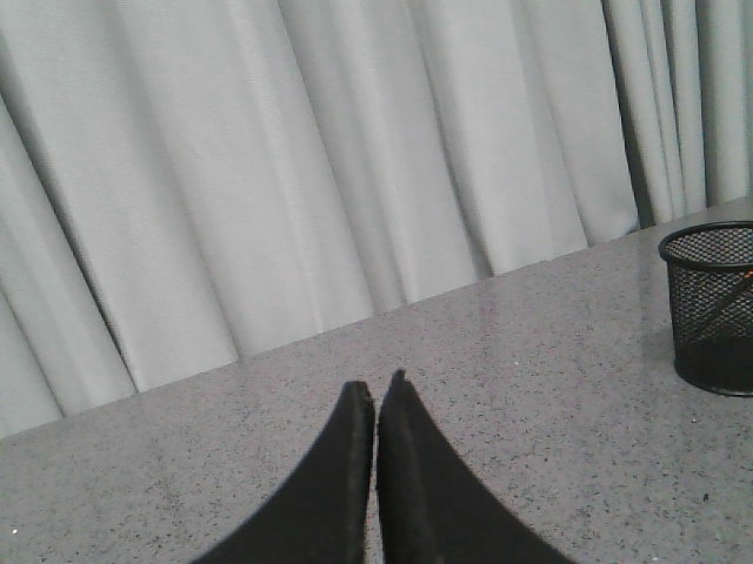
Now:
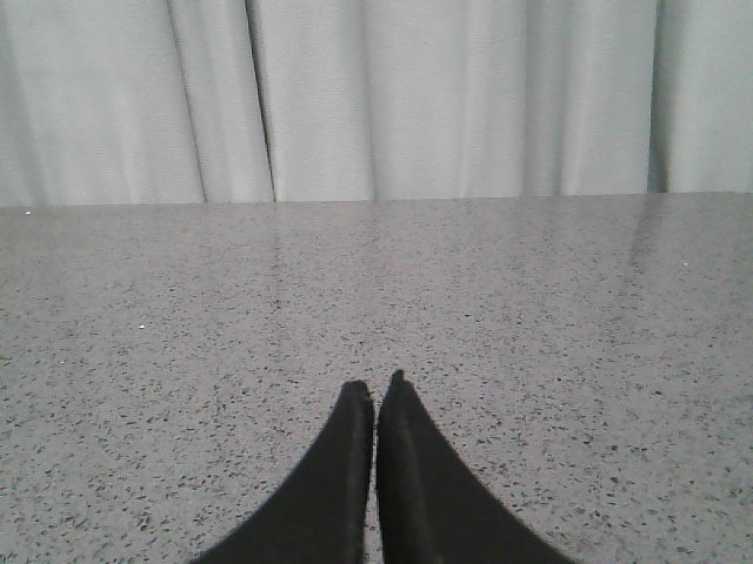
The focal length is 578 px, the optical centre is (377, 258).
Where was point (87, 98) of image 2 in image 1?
out of view
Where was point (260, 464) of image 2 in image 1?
out of view
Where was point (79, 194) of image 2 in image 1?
out of view
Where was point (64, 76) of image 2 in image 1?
out of view
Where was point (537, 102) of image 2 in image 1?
[362, 230]
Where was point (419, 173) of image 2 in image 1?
[275, 320]
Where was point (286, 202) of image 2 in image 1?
[149, 391]
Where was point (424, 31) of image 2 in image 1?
[242, 197]
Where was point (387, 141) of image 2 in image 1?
[236, 299]
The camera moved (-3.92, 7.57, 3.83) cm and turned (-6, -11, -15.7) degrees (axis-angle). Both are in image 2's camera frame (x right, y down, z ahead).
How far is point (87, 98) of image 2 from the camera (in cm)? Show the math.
Match in image 1: out of view, so can't triangulate
Depth by eye ≈ 55.3 cm
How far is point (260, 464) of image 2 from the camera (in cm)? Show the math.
Match in image 1: out of view, so can't triangulate
Depth by eye ≈ 24.0 cm
